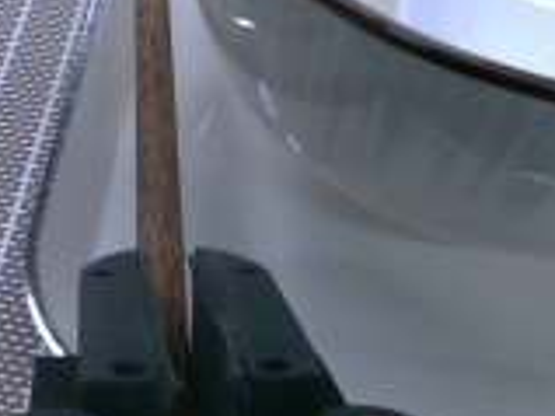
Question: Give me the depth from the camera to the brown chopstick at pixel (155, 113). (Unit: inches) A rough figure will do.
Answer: around 5 in

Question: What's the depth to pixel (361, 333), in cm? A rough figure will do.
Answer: around 14 cm

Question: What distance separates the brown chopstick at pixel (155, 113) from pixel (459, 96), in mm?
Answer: around 57 mm

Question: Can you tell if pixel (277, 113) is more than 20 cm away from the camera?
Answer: nope

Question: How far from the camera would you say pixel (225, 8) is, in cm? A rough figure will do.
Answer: around 11 cm

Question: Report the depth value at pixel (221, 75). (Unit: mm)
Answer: around 166 mm

